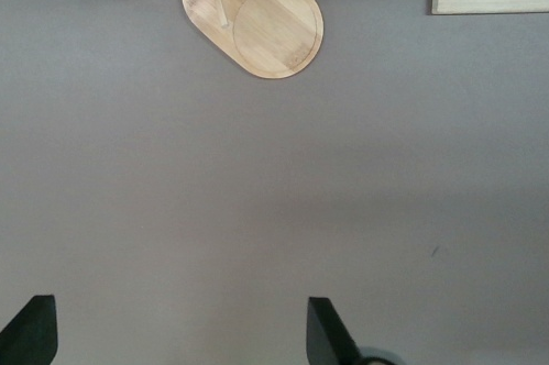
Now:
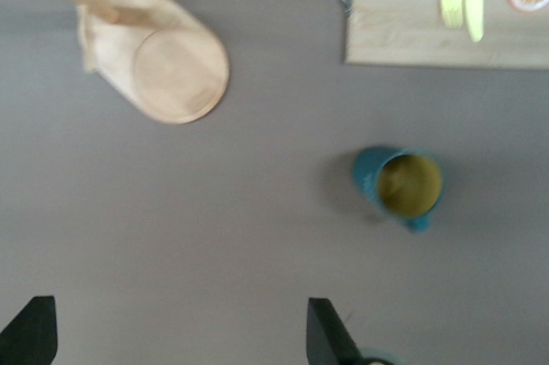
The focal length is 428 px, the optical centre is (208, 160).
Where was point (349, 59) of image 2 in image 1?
[436, 10]
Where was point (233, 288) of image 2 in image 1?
[329, 231]
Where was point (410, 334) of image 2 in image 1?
[492, 264]
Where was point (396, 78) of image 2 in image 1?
[478, 26]
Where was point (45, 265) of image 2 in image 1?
[152, 220]
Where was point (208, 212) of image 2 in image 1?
[305, 161]
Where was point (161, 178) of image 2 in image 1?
[260, 131]
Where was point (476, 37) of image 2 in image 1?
out of view
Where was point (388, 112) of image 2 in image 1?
[471, 59]
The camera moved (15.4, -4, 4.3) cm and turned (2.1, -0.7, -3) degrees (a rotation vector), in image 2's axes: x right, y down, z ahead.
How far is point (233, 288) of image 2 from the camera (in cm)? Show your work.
Match in image 1: (329, 231)
Lens distortion: small
With the camera's turn undone = (329, 231) rotated by (-2.1, 0.7, 3) degrees = (331, 254)
Shift in x = 331 − 233 = 98 px
Pixels from centre = 331 − 208 = 123 px
Depth = (focal length × move right − pixels from centre × move ahead) ÷ shift = (428 × 15.4 − 123 × 4.3) ÷ 98 = (6591.2 − 528.9) ÷ 98 = 6062.3 ÷ 98 = 61.9 cm
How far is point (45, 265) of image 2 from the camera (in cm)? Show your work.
Match in image 1: (152, 220)
Lens distortion: small
With the camera's turn undone = (152, 220) rotated by (-2.1, 0.7, 3) degrees = (154, 233)
Shift in x = 154 − 45 = 109 px
Pixels from centre = 154 − 208 = -54 px
Depth = (focal length × move right − pixels from centre × move ahead) ÷ shift = (428 × 15.4 − (-54) × 4.3) ÷ 109 = (6591.2 − (-232.2)) ÷ 109 = 6823.4 ÷ 109 = 62.6 cm
